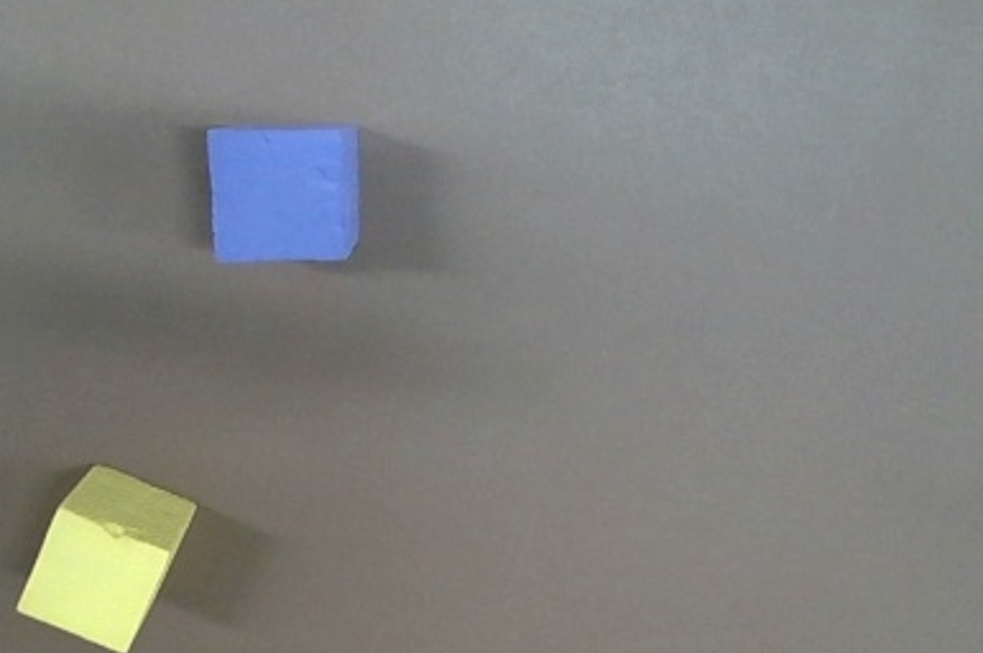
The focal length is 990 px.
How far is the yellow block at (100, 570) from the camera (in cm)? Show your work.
Actual size ~ 8.2 cm
Endpoints: (75, 632), (138, 479)
Size in pixels = sqrt((138 - 75)**2 + (632 - 479)**2) = 165 px
Distance = focal length * actual size / size in pixels = 990 * 8.2 / 165 = 49.2 cm
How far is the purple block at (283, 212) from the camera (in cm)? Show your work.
Actual size ~ 5.7 cm
Endpoints: (282, 129), (285, 259)
Size in pixels = sqrt((285 - 282)**2 + (259 - 129)**2) = 130 px
Distance = focal length * actual size / size in pixels = 990 * 5.7 / 130 = 43.4 cm
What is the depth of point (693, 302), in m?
0.505
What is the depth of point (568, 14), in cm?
47.1
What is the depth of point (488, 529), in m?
0.537
